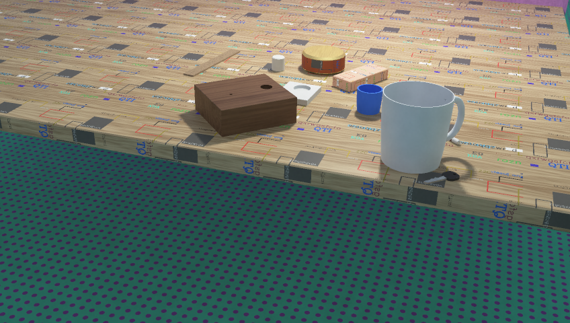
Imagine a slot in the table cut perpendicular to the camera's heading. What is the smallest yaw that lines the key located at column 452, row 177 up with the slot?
25°

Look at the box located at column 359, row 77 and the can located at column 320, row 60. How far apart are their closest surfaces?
3 cm

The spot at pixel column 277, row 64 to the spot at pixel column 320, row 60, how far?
8 cm

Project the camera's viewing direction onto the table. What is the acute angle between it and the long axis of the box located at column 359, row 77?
46°

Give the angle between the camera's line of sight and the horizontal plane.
28°

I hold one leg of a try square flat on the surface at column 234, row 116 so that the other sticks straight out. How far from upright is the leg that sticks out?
90°

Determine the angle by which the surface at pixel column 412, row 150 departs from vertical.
5°

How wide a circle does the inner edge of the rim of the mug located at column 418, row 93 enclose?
10 cm

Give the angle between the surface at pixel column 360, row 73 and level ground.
0°

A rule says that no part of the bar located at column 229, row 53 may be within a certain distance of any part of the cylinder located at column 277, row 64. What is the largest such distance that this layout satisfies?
11 cm

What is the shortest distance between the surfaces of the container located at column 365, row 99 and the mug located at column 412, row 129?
11 cm

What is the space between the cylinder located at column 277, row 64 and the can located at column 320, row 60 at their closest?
3 cm

